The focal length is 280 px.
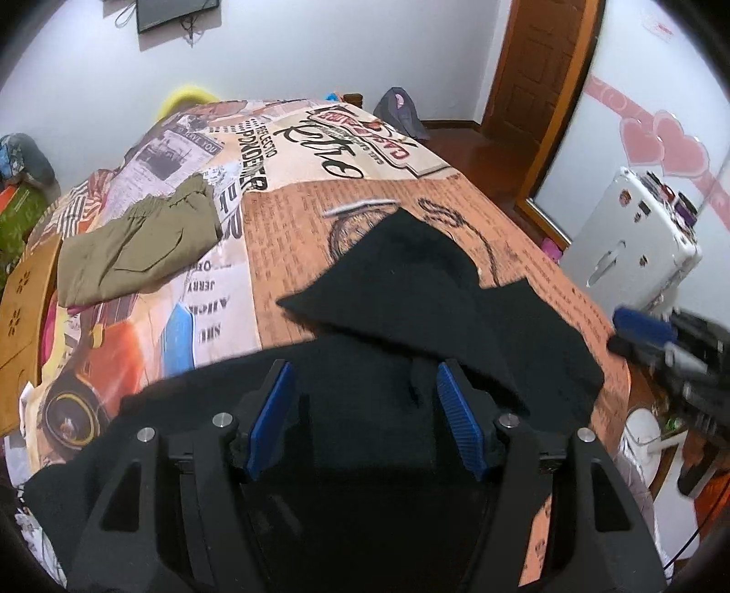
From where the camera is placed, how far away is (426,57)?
1.32 metres

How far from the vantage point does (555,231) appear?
112.9 cm

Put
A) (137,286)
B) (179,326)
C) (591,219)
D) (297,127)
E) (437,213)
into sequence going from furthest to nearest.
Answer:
(591,219) → (297,127) → (437,213) → (137,286) → (179,326)

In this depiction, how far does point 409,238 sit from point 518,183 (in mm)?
1705

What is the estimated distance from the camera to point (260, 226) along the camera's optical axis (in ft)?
1.03

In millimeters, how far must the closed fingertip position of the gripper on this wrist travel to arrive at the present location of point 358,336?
61

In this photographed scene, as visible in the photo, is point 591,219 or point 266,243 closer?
point 266,243

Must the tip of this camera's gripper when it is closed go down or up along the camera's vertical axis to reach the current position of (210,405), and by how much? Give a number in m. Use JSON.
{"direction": "down", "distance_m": 0.041}

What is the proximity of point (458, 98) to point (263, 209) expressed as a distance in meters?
2.14

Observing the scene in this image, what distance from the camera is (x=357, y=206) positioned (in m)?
0.36

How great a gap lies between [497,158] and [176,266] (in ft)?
6.77

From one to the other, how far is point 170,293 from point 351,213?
0.26m

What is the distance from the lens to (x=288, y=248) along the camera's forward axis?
0.30 m

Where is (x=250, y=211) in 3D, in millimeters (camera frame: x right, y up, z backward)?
(-146, 104, -322)

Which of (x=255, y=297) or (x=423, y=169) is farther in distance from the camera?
(x=423, y=169)

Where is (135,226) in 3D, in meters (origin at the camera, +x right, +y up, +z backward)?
(-0.359, 0.106, -0.314)

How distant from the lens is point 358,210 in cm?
35.3

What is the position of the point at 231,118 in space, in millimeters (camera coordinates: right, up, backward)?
(-335, 434, -533)

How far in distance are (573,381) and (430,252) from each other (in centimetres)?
19.9

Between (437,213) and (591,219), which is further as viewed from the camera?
(591,219)

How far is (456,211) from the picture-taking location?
0.41m

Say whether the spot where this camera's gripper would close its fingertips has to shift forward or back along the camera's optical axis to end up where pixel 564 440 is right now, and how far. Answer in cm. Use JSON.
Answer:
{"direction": "back", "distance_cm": 7.1}

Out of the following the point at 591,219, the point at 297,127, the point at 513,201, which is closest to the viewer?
the point at 297,127

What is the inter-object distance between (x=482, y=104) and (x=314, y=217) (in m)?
2.27

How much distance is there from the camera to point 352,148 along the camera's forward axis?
42.8cm

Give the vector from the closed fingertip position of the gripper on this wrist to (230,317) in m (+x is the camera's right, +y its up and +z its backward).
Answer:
(-0.121, 0.014, -0.097)

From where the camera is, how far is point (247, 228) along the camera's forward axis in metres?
0.31
